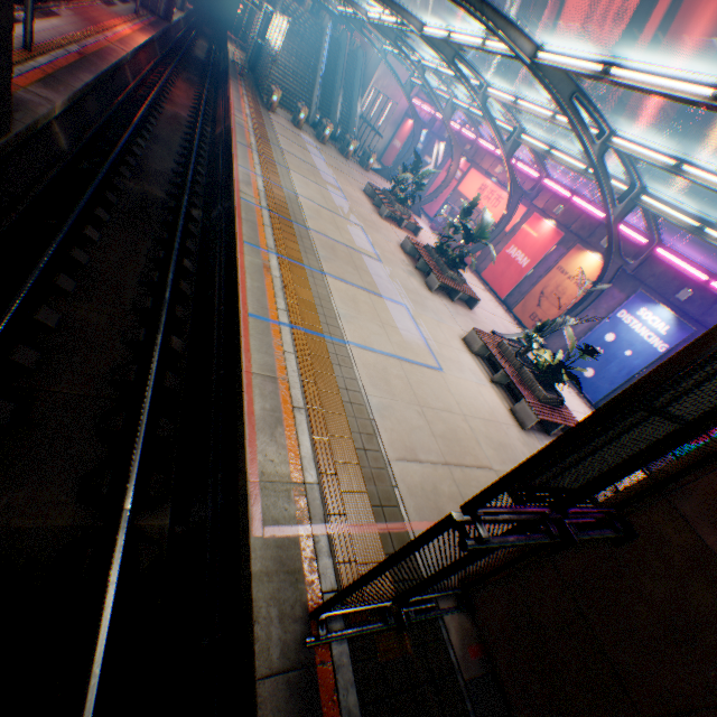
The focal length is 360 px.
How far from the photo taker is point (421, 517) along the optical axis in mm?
5816

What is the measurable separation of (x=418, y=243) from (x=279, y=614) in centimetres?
1614

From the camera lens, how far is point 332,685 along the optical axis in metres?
3.62

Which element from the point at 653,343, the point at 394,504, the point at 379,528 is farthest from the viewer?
the point at 653,343

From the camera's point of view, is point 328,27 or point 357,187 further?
point 328,27

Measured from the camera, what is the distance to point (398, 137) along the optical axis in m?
34.2

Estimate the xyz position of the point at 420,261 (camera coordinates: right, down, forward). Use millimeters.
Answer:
(2751, -4287, 15859)

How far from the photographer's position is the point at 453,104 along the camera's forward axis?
21.6 metres

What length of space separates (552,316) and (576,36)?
23.7 m

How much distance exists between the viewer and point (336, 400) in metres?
6.76

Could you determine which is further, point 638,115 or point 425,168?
point 638,115

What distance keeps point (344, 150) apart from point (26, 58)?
2070 cm

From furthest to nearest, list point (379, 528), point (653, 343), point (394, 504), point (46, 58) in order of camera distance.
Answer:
point (653, 343), point (46, 58), point (394, 504), point (379, 528)

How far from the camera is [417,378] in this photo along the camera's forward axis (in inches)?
356

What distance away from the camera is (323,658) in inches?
147

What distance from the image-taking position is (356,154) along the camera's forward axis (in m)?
31.7

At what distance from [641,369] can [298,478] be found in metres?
15.0

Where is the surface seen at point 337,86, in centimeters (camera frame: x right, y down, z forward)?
(-184, -2406, 3175)

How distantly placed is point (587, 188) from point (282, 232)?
1582 cm

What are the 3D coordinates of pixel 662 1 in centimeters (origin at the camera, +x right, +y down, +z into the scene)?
(1356, -1590, 1598)

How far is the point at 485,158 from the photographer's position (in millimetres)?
23953

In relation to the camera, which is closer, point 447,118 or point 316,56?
point 447,118

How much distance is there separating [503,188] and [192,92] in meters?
19.9
